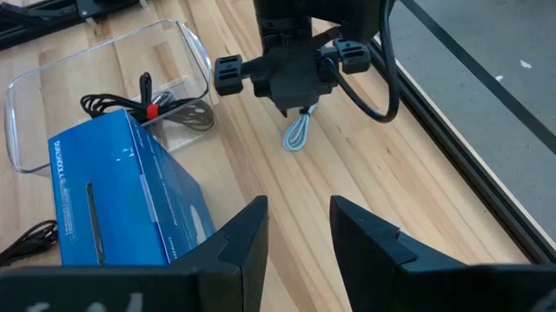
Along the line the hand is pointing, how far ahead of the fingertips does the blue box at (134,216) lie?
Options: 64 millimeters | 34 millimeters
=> 64 millimeters
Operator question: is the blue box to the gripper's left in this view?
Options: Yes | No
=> Yes
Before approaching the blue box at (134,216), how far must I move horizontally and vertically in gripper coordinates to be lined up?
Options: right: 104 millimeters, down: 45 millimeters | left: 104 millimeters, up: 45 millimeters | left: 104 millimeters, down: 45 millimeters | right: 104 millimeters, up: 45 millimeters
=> left: 104 millimeters, down: 45 millimeters
